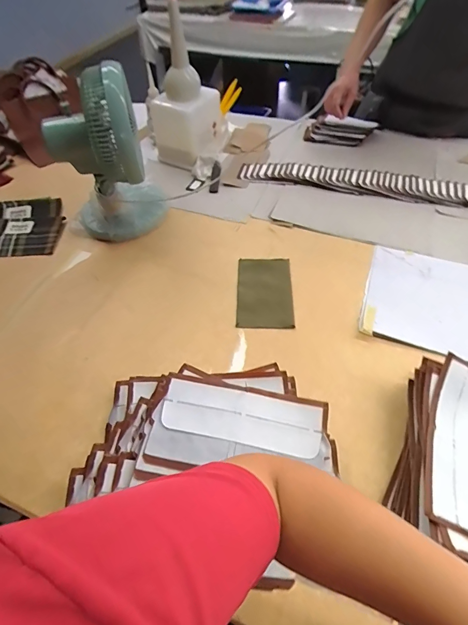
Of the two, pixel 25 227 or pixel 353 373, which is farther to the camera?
pixel 25 227

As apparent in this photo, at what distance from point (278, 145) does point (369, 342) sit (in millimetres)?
676

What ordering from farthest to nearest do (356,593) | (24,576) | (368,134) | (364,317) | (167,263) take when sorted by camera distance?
1. (368,134)
2. (167,263)
3. (364,317)
4. (356,593)
5. (24,576)

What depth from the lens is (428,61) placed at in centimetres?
89.3

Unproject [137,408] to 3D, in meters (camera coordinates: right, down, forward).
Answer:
(-0.135, 0.134, 0.490)

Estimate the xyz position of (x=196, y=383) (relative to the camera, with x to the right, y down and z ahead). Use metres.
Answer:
(-0.054, 0.102, 0.501)

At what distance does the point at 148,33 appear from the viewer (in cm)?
179.7

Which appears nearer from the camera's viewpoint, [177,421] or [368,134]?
[177,421]

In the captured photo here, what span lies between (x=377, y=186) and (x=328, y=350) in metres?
0.508

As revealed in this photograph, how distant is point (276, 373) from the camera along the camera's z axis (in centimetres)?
52.5

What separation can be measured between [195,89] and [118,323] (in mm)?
626

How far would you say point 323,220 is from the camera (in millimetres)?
836

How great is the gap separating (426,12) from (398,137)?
11.61 inches

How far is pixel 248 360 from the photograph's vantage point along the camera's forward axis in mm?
600

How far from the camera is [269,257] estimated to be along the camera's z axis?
0.756 metres

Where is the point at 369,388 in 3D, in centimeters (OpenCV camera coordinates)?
(22.2, 12.4, 56.9)

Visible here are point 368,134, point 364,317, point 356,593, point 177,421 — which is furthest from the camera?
point 368,134

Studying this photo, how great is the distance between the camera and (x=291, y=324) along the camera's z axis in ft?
2.119

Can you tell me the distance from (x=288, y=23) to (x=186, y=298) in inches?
77.29

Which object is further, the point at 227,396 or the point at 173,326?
the point at 173,326

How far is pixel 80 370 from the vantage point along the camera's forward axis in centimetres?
59.8

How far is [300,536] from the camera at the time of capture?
0.871ft

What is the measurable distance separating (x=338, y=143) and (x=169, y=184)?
51.3 centimetres
